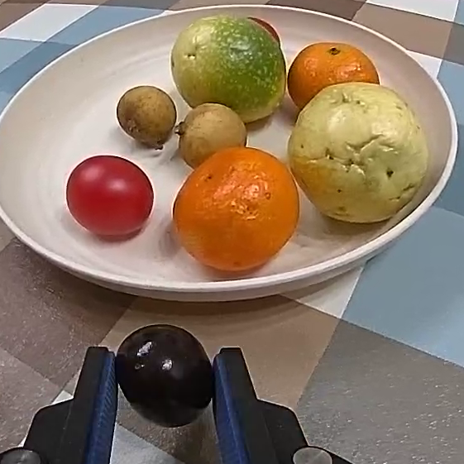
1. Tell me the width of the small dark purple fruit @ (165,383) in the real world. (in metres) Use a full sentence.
Edge to edge, the small dark purple fruit @ (165,383) spans 0.022m.
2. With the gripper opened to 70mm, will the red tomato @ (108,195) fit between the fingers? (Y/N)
Y
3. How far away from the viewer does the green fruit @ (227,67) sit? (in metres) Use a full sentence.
From the viewpoint of this photo, the green fruit @ (227,67) is 0.193m away.
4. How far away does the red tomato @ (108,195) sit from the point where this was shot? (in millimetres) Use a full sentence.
The range from the camera to the red tomato @ (108,195) is 174mm.
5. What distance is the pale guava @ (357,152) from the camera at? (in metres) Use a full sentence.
The pale guava @ (357,152) has a depth from the camera of 0.143m.
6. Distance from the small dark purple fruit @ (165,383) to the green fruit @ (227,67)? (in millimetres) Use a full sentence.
The 3D distance between the green fruit @ (227,67) and the small dark purple fruit @ (165,383) comes to 132mm.
